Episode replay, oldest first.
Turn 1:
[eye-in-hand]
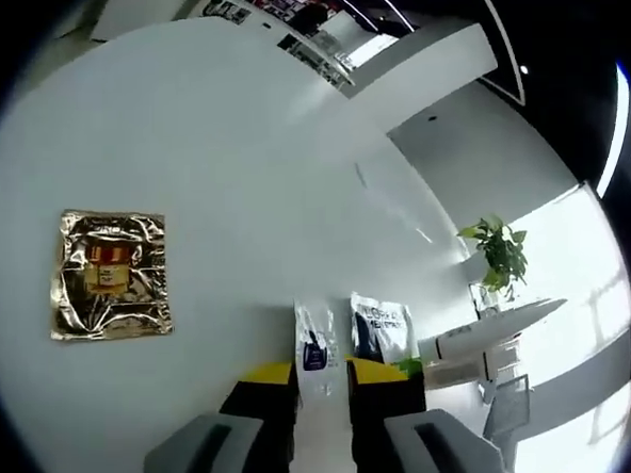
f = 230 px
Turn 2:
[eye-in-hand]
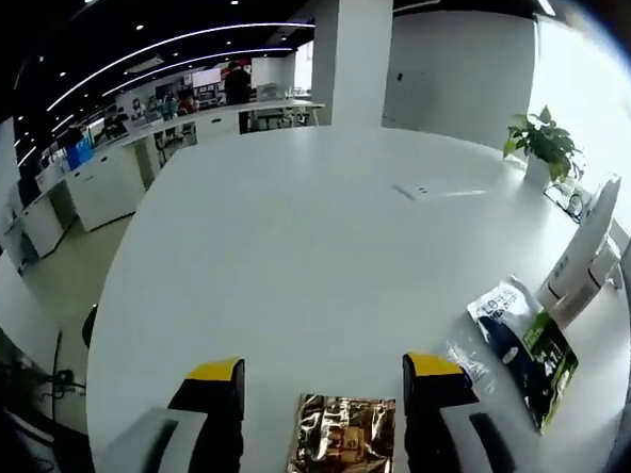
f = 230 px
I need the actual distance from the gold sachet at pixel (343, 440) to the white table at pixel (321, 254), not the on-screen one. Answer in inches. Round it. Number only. 6
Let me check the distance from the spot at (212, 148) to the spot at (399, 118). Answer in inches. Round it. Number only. 119
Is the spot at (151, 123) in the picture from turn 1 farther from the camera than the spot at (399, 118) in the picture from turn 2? No.
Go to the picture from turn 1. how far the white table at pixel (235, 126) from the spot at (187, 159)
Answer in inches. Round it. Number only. 3
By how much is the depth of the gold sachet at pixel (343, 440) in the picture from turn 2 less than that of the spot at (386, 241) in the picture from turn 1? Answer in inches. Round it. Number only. 8
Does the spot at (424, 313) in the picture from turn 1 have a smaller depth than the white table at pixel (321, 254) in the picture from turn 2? No.
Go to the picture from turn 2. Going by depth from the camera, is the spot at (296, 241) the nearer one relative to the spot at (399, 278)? No.
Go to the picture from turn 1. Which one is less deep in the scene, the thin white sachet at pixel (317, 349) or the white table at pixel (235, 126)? thin white sachet
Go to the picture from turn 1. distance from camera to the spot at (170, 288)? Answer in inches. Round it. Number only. 4
